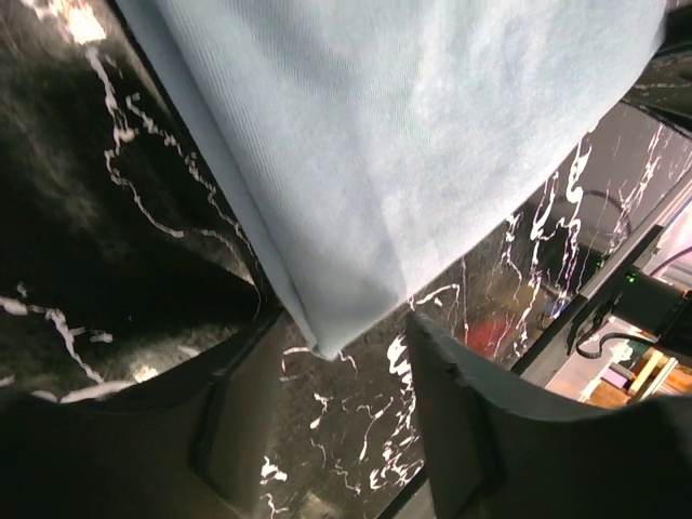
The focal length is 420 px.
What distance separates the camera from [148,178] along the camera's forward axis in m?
0.100

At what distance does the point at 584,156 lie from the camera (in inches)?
10.70

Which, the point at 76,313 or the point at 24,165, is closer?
the point at 24,165

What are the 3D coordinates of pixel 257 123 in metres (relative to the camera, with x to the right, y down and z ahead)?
(-0.020, -0.031, 0.092)

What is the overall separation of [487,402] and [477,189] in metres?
0.097

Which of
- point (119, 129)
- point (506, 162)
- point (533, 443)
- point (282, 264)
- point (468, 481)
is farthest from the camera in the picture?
point (506, 162)

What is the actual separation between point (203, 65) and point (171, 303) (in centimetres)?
6.7

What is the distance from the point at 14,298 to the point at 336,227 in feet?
0.256

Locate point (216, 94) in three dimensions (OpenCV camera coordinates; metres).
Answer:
(-0.027, -0.035, 0.086)

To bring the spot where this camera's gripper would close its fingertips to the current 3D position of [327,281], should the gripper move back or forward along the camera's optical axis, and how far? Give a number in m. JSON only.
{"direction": "back", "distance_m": 0.023}

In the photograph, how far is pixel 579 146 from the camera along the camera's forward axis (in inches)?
10.18

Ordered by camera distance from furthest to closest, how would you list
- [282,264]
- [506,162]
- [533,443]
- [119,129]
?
[506,162] → [282,264] → [119,129] → [533,443]

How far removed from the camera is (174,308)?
12.2cm

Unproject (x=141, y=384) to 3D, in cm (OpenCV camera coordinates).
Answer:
(-3.9, 2.3, 7.9)

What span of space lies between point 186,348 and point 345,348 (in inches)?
3.12

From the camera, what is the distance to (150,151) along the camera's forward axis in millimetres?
98

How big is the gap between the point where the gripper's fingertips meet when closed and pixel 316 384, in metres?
0.057

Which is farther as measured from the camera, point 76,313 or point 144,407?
point 76,313

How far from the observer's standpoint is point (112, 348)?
115 millimetres

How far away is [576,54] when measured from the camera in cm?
15.1

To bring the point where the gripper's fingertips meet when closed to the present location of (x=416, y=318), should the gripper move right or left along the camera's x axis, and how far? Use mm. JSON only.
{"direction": "right", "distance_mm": 24}

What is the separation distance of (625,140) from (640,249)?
26.7 cm

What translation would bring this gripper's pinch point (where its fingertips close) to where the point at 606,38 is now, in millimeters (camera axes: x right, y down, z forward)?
(99, -104, 8)

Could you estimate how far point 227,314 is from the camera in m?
0.137

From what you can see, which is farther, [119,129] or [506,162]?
[506,162]

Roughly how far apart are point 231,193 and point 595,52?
0.479ft

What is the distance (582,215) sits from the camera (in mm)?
327
